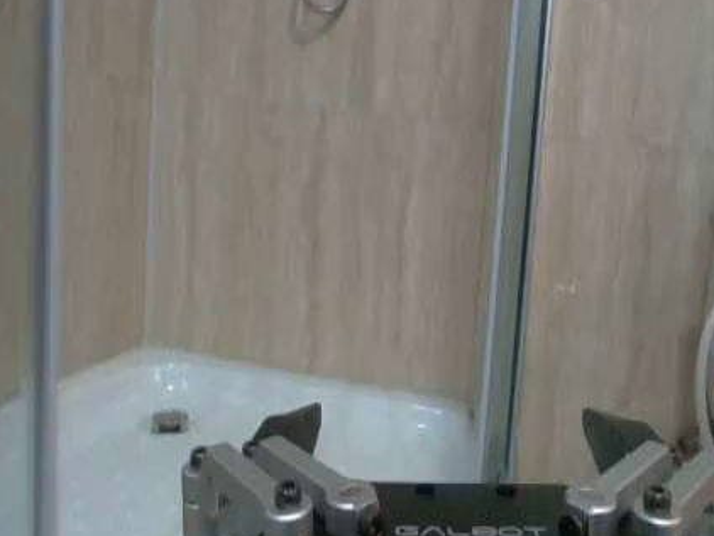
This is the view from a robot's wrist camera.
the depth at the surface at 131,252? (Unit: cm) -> 127.1
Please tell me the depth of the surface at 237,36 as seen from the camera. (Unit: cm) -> 124.3
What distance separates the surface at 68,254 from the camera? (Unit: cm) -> 110.4
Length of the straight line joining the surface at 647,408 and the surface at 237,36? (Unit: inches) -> 42.0
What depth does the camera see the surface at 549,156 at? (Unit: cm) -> 108.4
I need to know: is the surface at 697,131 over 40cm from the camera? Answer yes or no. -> Yes
